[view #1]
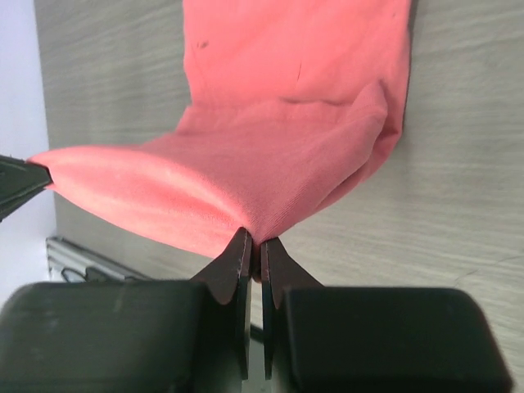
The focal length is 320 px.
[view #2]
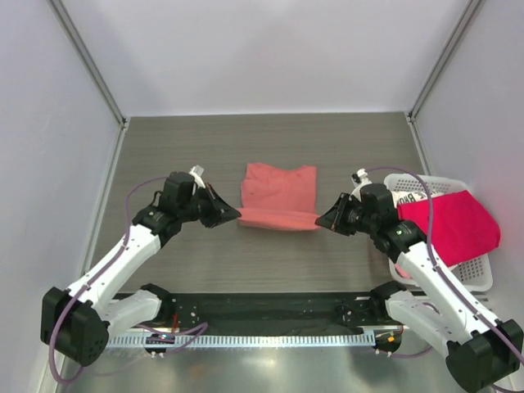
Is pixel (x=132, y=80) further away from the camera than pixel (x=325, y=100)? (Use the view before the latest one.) Yes.
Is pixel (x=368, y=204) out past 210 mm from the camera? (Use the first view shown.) Yes.
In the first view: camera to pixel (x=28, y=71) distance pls Depth: 667 mm.
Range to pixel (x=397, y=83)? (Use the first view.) It's 244 mm away.
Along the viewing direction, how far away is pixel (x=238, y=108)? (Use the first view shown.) Somewhere near 339 mm.
